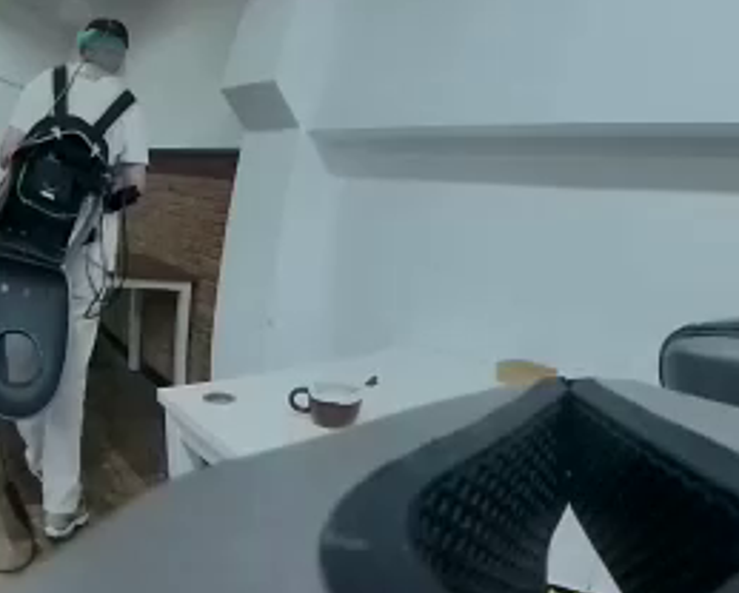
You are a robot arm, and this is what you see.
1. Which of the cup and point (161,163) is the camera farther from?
Point (161,163).
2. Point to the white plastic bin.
I don't see any white plastic bin in this image.
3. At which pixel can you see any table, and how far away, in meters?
(243,417), 0.94 m
